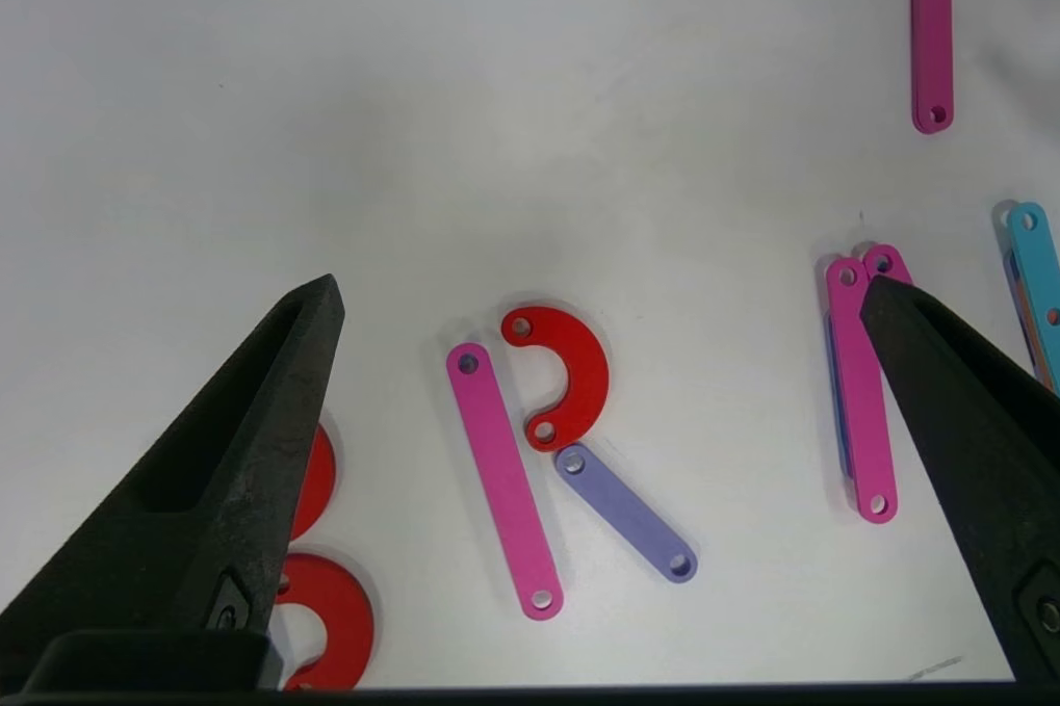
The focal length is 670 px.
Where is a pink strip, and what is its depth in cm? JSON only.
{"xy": [471, 374], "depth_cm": 30.6}
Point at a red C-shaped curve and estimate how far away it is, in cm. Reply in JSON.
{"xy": [536, 324], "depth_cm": 31.8}
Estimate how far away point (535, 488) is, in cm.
31.9
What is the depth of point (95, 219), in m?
0.305
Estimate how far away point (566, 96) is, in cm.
32.7
